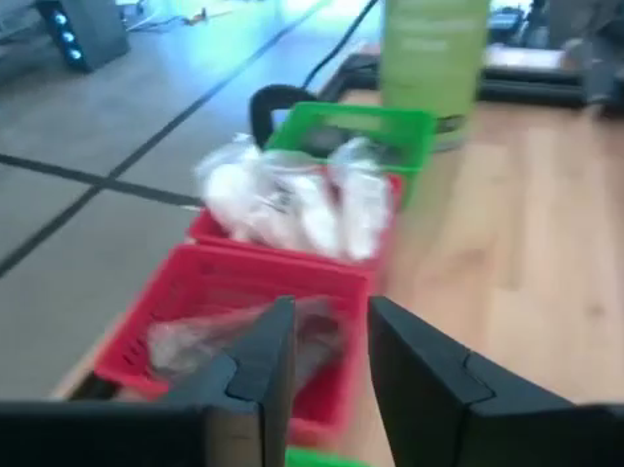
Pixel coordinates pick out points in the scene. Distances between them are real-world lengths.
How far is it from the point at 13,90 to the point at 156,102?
1.282 m

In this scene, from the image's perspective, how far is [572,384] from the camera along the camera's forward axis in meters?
0.280

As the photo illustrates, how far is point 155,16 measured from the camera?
3.914 meters

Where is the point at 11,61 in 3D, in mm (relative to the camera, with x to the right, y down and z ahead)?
(-2552, -1462, 3532)

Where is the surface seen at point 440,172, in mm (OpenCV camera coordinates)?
(136, -64, 459)

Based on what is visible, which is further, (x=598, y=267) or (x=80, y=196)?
(x=80, y=196)

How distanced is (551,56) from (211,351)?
0.620m

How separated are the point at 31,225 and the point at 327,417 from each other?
2.026 meters

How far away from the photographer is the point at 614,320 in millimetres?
312

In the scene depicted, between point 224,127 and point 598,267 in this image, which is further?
point 224,127

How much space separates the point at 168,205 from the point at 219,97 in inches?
43.22

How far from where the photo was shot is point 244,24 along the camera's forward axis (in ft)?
12.120

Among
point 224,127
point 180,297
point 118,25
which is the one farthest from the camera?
point 118,25

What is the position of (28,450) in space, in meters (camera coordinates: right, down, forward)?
(-0.023, 0.018, 0.034)

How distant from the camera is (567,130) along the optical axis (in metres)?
0.502

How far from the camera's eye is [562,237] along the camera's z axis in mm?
377

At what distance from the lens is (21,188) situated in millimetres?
2079

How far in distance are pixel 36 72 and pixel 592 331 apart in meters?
4.059

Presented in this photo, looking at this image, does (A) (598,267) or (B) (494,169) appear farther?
(B) (494,169)

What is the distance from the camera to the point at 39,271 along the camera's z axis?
1.629 metres

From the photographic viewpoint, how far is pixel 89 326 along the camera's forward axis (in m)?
1.410

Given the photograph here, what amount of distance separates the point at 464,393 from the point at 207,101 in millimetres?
2816

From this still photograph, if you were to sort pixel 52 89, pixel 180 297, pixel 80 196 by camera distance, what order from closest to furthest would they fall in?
pixel 180 297 < pixel 80 196 < pixel 52 89
